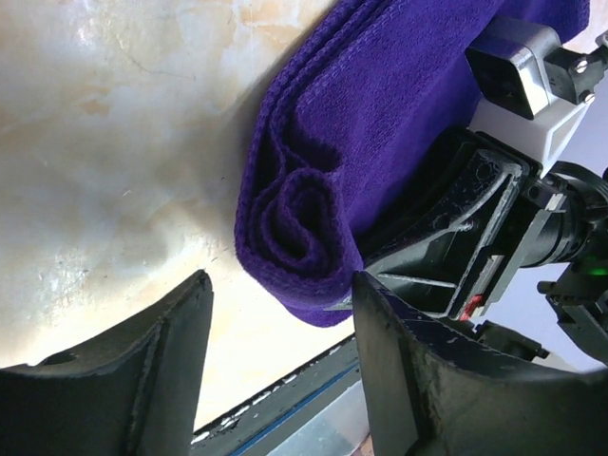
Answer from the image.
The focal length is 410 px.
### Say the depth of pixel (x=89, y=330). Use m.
~0.144 m.

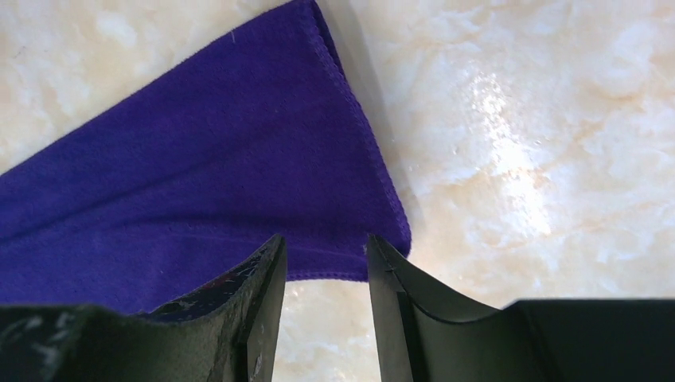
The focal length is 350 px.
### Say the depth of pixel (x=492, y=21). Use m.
~0.154 m.

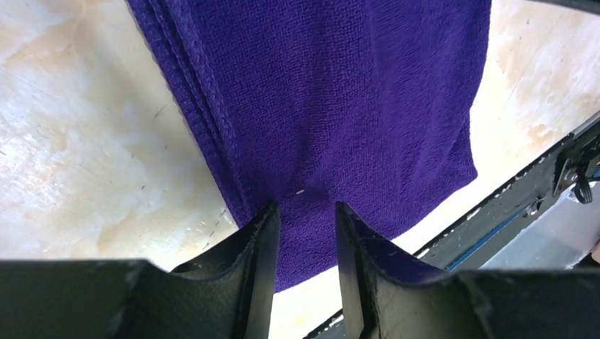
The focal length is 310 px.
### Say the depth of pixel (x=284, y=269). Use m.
~0.166 m.

